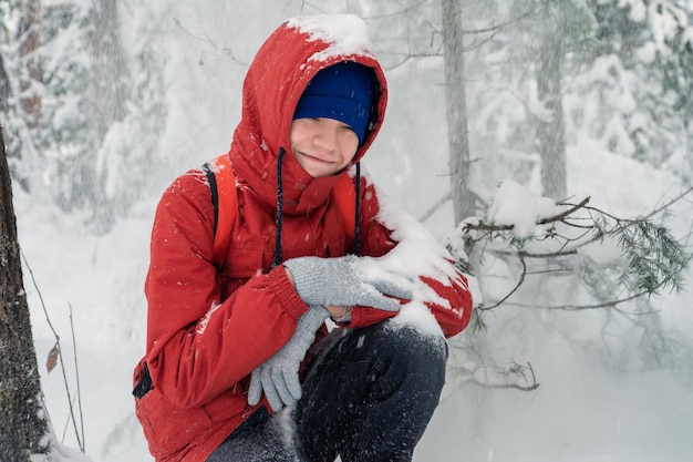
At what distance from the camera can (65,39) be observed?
8.92m

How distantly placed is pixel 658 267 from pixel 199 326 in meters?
2.29

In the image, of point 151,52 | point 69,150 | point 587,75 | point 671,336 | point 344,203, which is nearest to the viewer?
point 344,203

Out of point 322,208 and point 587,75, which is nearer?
point 322,208

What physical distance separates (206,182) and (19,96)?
8.94 metres

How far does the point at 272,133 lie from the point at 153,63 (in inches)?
274

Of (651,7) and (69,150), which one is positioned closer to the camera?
(651,7)

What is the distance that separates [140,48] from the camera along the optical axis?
27.1ft

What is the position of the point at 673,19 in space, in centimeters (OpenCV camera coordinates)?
(313, -203, 557)

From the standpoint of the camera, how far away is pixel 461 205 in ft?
14.3

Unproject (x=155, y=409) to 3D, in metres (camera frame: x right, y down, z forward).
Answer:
(-0.60, 0.56, 1.83)

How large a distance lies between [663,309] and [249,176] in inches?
173

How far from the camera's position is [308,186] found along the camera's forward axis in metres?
2.05

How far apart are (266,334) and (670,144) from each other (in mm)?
6213

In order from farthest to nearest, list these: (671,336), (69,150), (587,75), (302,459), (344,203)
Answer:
(69,150) → (587,75) → (671,336) → (344,203) → (302,459)

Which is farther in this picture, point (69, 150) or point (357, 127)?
point (69, 150)

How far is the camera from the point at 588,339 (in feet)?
16.0

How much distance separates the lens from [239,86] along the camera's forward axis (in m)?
6.42

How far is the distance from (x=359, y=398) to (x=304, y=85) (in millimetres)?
1036

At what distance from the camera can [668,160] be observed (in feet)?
21.4

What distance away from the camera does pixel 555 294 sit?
4.86m

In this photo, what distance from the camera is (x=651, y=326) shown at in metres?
4.79

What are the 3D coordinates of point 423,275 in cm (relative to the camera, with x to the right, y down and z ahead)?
(27, 15, 202)
